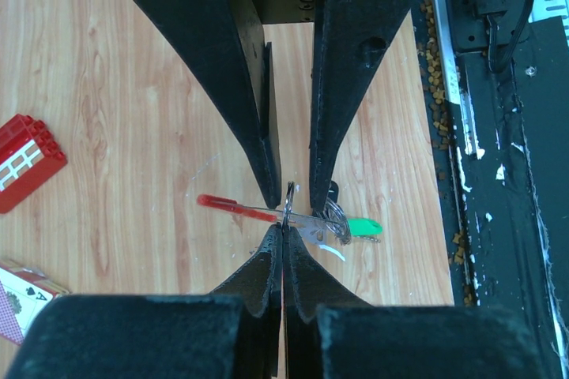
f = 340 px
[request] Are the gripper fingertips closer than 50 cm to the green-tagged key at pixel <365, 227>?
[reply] Yes
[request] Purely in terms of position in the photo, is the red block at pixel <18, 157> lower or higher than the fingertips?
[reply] Higher.
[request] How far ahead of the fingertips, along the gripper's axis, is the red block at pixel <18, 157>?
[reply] Approx. 8.0 in.
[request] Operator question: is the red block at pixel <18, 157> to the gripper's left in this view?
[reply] Yes
